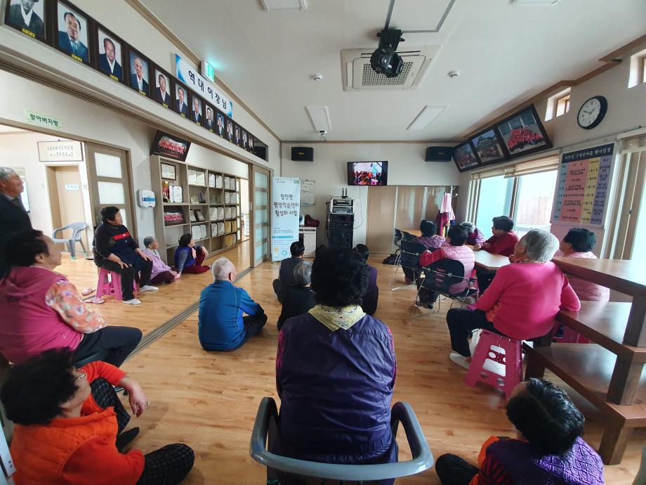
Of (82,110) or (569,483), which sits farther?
(82,110)

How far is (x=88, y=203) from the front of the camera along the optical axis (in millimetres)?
5133

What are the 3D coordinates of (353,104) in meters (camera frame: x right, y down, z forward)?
(0.47, -2.14, 3.82)

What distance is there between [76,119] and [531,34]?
16.6 feet

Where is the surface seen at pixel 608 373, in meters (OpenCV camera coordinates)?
(1.72, 0.79, 1.48)

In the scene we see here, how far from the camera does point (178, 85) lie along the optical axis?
2.40 metres

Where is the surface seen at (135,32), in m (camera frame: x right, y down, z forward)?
(-1.49, -1.66, 1.95)

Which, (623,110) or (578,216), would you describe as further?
(578,216)

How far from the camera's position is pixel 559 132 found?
3.22 meters

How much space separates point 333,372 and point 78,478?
93 centimetres

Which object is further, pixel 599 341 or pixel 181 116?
pixel 181 116

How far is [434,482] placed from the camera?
124cm

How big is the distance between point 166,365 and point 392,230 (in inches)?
222

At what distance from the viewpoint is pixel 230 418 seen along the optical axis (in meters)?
1.55

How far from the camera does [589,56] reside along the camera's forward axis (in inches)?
99.3

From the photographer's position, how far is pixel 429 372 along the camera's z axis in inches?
80.2

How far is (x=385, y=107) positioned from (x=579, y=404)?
402cm

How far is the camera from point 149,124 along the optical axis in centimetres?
232

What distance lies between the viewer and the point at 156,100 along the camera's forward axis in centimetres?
213

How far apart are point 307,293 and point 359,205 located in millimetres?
4585

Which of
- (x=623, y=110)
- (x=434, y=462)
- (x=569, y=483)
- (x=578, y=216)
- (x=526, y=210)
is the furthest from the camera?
(x=526, y=210)

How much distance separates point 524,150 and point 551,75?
106 centimetres

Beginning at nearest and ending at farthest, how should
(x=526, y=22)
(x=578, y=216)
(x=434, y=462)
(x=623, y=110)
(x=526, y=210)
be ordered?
(x=434, y=462)
(x=526, y=22)
(x=623, y=110)
(x=578, y=216)
(x=526, y=210)
